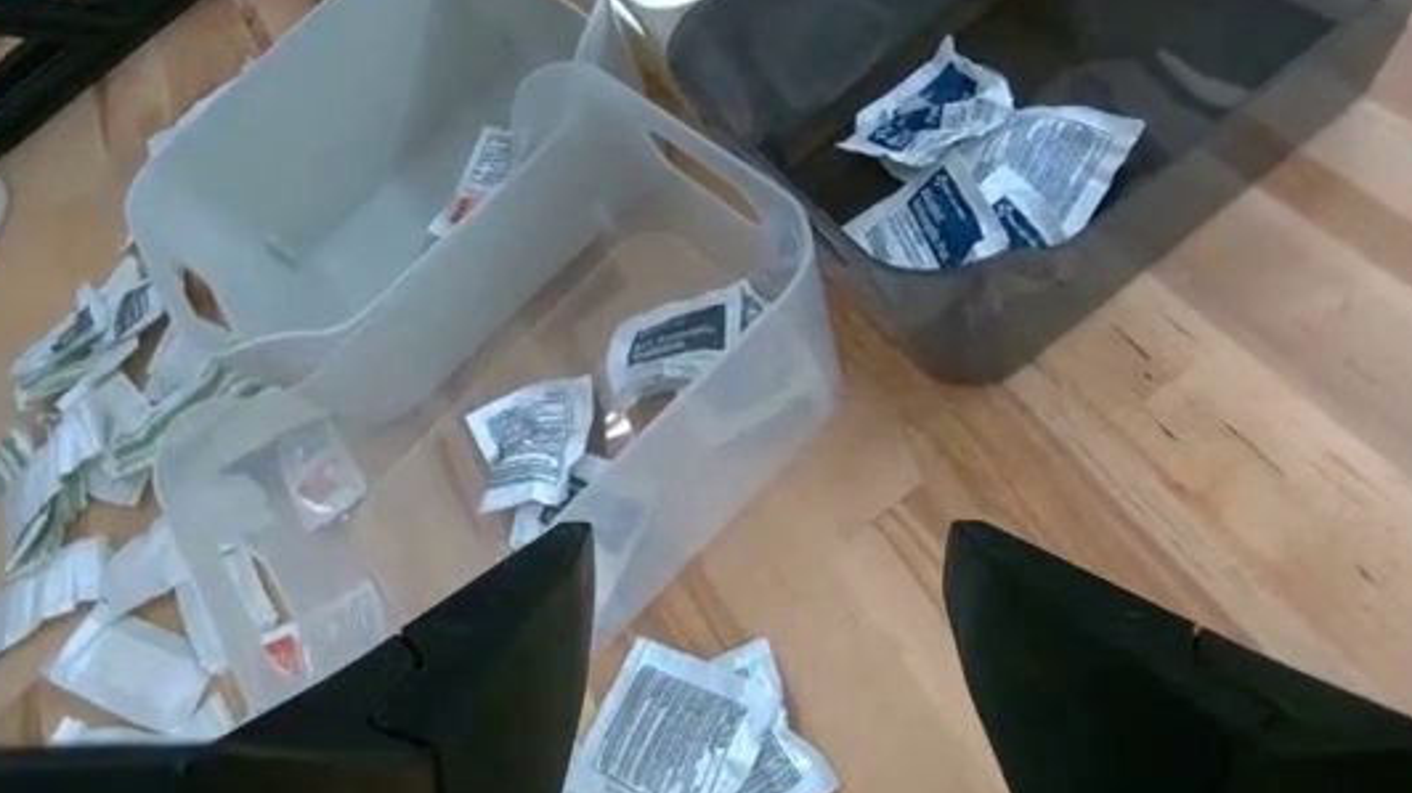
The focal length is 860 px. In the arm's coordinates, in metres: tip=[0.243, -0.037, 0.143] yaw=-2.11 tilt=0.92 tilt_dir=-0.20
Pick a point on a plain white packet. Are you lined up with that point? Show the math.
Plain white packet: at (688, 714)
Going straight down, the gripper lands at: (966, 719)
Gap right in the image: about -0.079 m
Gap up in the image: about 0.003 m
Image right, in the arm's axes = (cos(yaw), sin(yaw)) = (cos(-2.11), sin(-2.11)) = (-0.513, -0.858)
Image up, in the arm's axes = (-sin(yaw), cos(yaw)) = (0.858, -0.513)
Move = gap right * image right + gap up * image up = -0.079 * (-0.513, -0.858) + 0.003 * (0.858, -0.513) = (0.043, 0.066) m
Goal = tip + move = (0.243, -0.037) + (0.043, 0.066) = (0.286, 0.029) m
Distance to move = sqrt(0.043^2 + 0.066^2) = 0.079 m
Lined up (within 0.02 m)? 0.079 >= 0.02, so no
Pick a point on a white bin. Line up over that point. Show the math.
White bin: at (611, 234)
Going straight down, the gripper lands at: (966, 719)
Gap right in the image: about -0.111 m
Gap up in the image: about 0.187 m
Image right, in the arm's axes = (cos(yaw), sin(yaw)) = (cos(-2.11), sin(-2.11)) = (-0.513, -0.858)
Image up, in the arm's axes = (-sin(yaw), cos(yaw)) = (0.858, -0.513)
Move = gap right * image right + gap up * image up = -0.111 * (-0.513, -0.858) + 0.187 * (0.858, -0.513) = (0.217, -0.001) m
Goal = tip + move = (0.243, -0.037) + (0.217, -0.001) = (0.460, -0.038) m
Distance to move = sqrt(0.217^2 + (-0.001)^2) = 0.217 m
Already lined up (within 0.02 m)? 0.217 >= 0.02, so no
